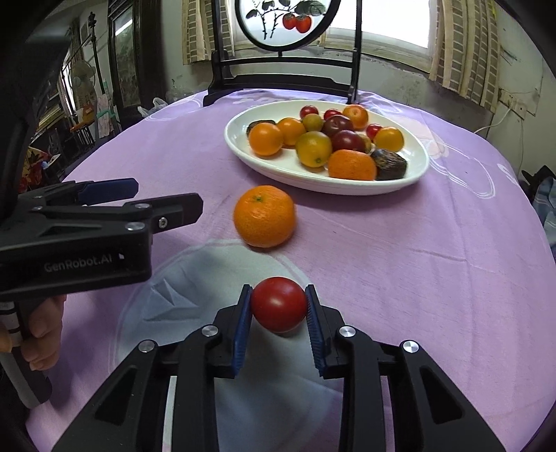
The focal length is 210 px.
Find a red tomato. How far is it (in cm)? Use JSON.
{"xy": [279, 303], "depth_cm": 10.0}
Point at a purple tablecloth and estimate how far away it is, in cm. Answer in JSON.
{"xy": [400, 261], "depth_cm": 15.0}
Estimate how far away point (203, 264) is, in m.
0.154
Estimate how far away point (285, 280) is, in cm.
11.2
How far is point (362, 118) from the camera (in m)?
0.274
